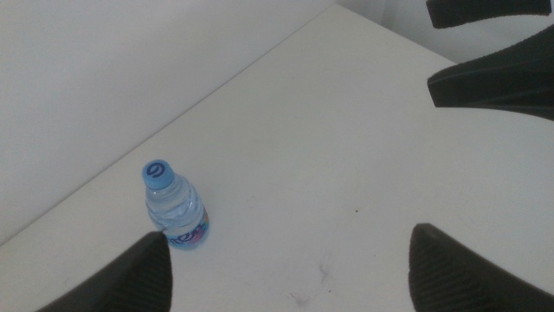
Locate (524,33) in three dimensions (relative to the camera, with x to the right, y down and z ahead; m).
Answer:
(0.471, -0.242, 0.762)

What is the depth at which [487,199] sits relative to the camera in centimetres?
57.6

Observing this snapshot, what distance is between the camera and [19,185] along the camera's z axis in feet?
1.787

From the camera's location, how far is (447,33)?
0.888 meters

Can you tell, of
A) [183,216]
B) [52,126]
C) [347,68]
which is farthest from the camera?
[347,68]

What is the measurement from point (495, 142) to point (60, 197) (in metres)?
0.693

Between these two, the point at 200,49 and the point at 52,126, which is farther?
the point at 200,49

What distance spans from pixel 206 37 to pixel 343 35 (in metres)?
0.300

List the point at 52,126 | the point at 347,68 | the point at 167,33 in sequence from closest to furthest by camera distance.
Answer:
the point at 52,126
the point at 167,33
the point at 347,68

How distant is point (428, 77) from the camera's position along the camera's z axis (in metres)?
0.725

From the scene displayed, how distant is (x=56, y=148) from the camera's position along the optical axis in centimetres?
55.5

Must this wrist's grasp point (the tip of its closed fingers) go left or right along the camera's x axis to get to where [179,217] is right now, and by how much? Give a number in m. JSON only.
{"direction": "left", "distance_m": 0.128}

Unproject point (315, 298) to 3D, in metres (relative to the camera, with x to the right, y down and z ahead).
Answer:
(0.044, 0.182, 0.508)

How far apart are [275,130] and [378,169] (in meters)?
0.184

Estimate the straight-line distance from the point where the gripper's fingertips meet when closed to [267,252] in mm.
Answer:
441

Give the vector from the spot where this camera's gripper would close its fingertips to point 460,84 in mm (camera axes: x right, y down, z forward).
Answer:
(88, -66, 83)

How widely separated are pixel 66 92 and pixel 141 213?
200 mm

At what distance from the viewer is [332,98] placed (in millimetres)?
706

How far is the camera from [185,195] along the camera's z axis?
0.474m

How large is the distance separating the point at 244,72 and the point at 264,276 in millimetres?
401

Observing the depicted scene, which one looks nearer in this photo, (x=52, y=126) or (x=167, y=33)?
(x=52, y=126)

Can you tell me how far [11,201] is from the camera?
1.809ft

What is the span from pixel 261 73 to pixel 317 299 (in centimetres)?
43.1

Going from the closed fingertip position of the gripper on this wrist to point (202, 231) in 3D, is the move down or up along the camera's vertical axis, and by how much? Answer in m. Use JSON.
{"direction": "down", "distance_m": 0.072}

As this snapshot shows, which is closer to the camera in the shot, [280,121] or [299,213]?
[299,213]

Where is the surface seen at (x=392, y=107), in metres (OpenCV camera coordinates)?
(0.195, -0.088, 0.687)

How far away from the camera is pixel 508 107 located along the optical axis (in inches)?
7.39
